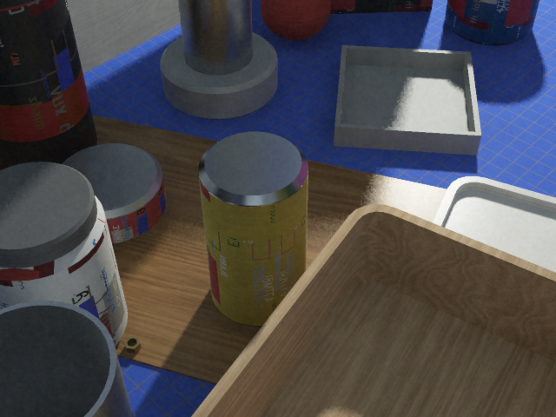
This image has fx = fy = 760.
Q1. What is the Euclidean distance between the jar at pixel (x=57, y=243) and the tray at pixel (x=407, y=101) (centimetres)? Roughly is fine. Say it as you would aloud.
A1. thirty-nine centimetres

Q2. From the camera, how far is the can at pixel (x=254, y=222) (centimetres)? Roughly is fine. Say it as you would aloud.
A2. forty-four centimetres

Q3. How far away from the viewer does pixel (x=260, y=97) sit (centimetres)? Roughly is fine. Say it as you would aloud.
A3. sixty-eight centimetres

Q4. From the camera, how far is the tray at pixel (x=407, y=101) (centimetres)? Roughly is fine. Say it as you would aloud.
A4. sixty-nine centimetres

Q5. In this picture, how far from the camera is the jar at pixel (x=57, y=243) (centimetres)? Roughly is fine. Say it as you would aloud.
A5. forty-one centimetres

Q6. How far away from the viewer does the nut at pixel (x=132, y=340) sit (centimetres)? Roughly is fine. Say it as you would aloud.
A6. fifty-one centimetres

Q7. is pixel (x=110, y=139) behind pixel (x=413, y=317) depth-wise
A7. yes

